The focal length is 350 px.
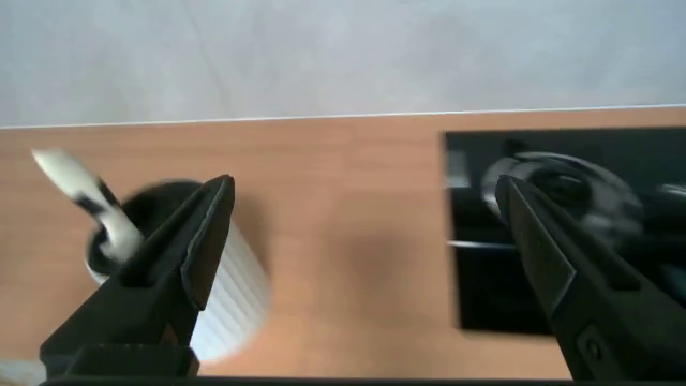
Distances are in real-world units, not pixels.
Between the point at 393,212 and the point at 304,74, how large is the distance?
375 millimetres

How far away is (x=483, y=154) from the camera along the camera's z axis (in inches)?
26.54

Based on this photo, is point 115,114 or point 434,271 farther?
point 115,114

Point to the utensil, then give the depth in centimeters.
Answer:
(87, 188), 33.0 centimeters

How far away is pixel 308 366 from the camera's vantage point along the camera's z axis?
447mm

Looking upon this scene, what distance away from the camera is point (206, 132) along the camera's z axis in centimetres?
85.6

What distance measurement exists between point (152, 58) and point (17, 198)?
1.402 feet

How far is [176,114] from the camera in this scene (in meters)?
0.88

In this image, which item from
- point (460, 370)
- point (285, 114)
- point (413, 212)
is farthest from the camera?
point (285, 114)

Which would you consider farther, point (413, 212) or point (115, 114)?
point (115, 114)

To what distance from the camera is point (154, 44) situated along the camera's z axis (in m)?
0.75

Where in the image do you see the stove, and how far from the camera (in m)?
(614,201), 0.569 m

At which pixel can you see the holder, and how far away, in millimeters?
(232, 290), 447 millimeters

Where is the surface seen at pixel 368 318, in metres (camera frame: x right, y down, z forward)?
(0.036, 0.174, 0.482)

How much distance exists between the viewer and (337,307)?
49.8cm

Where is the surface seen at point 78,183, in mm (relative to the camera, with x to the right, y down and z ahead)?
(-248, -9, 326)

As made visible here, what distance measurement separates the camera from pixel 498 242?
0.54 m

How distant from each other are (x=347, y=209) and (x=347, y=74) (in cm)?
31.5

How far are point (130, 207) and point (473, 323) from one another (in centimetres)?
45.3

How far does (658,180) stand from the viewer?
1.920 ft
